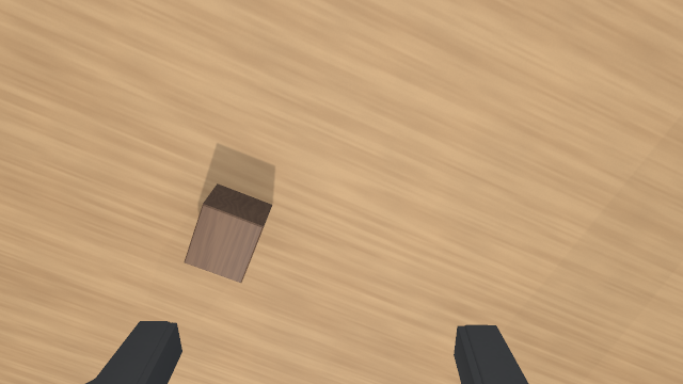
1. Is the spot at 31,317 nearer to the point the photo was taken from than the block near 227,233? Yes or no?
No.
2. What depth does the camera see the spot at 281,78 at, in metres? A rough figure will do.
0.25m.
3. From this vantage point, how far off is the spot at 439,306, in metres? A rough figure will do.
0.30m.
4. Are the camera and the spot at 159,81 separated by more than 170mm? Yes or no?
Yes.
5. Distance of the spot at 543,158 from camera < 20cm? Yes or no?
No.
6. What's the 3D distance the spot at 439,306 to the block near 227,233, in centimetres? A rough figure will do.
15cm.
